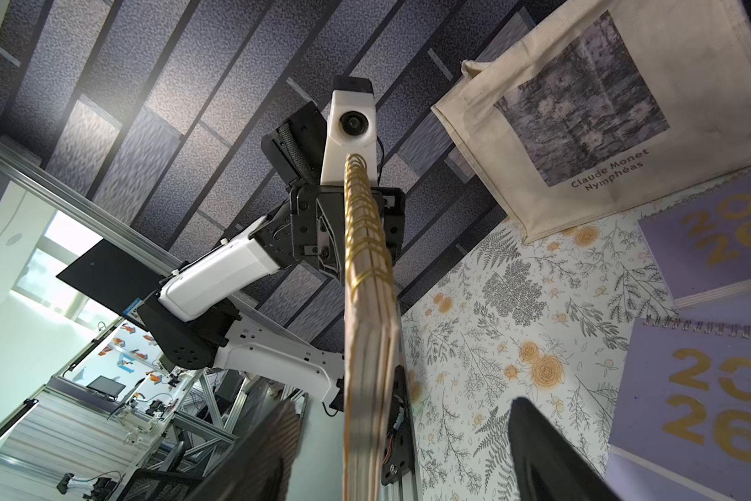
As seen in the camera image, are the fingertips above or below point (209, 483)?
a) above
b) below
a
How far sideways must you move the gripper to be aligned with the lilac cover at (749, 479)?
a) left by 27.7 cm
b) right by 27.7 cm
b
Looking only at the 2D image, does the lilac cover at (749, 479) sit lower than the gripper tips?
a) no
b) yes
b
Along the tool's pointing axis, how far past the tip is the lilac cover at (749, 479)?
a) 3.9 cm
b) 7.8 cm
b
